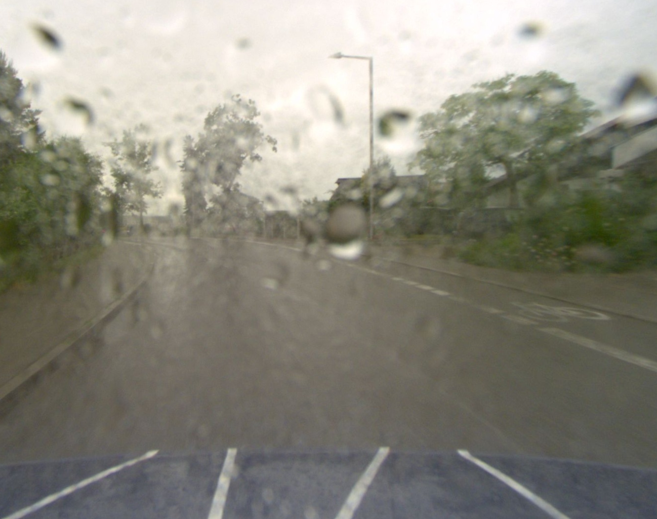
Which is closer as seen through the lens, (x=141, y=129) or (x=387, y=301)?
(x=387, y=301)

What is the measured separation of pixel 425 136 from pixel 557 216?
12176mm

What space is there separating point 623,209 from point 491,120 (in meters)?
9.08

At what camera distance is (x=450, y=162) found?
20.5m

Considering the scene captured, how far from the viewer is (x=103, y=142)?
53370 millimetres

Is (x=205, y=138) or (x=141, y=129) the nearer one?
(x=205, y=138)

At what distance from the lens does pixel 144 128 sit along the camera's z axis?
55.8 metres

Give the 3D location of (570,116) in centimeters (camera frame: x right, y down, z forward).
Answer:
(897, -561, 1944)

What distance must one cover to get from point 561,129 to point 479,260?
9165 millimetres

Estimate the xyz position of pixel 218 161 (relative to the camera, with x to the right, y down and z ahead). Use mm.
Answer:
(-10092, -8729, 38578)

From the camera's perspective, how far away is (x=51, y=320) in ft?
22.0

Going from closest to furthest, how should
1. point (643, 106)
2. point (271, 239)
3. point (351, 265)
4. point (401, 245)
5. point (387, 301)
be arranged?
1. point (387, 301)
2. point (351, 265)
3. point (401, 245)
4. point (643, 106)
5. point (271, 239)

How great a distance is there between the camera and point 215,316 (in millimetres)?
7507

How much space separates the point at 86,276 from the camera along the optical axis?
11.8 metres

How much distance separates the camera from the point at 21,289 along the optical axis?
8.64m

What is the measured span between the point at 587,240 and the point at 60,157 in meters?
16.0

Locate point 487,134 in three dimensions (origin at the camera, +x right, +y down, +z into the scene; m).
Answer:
(6.05, -5.08, 19.48)

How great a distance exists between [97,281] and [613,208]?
1212 cm

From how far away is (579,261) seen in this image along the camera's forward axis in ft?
35.9

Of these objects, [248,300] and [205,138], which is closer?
[248,300]

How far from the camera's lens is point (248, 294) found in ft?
32.3

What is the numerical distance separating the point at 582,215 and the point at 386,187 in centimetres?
1791

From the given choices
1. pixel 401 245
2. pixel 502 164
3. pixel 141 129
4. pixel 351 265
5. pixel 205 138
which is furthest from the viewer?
pixel 141 129
